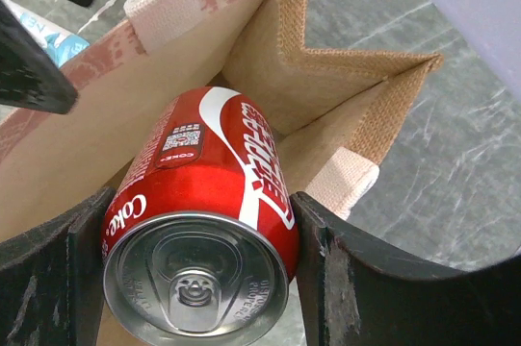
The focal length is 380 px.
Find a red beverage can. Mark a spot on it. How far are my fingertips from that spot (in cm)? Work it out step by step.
Where the fingertips would meet: pixel (212, 193), depth ~ 14.9 cm
Red beverage can: pixel (200, 233), depth ~ 10.4 cm
Ahead = object depth - fingertip depth = 10.4 - 14.9 = -4.5 cm
Right of the fingertips ~ -0.2 cm
Down from the fingertips ~ 0.6 cm
Straight-line distance = sqrt(ahead**2 + right**2 + down**2) = sqrt((-4.5)**2 + (-0.2)**2 + 0.6**2) = 4.5 cm
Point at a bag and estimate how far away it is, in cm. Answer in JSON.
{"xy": [228, 26], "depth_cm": 24.2}
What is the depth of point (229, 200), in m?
0.10
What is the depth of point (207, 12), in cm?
21.2
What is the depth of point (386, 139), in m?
0.20
